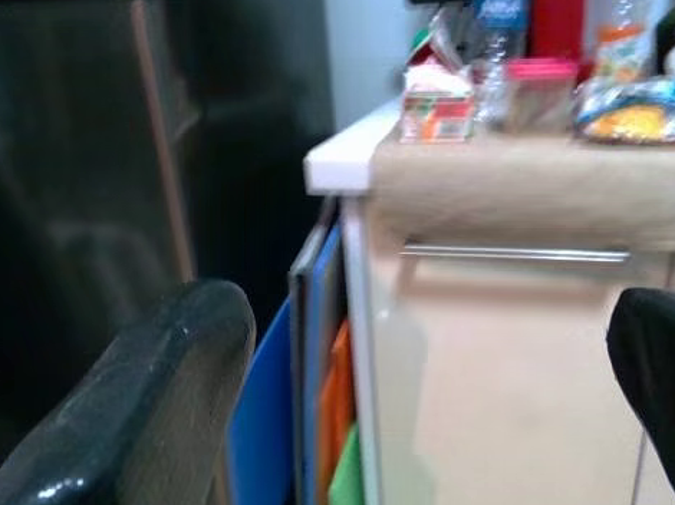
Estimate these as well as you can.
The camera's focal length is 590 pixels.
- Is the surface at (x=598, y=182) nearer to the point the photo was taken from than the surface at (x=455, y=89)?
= Yes
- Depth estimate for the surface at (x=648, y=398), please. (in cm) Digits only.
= 8.7
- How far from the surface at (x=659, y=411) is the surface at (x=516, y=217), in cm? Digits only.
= 43.6
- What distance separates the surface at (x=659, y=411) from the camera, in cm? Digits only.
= 8.3
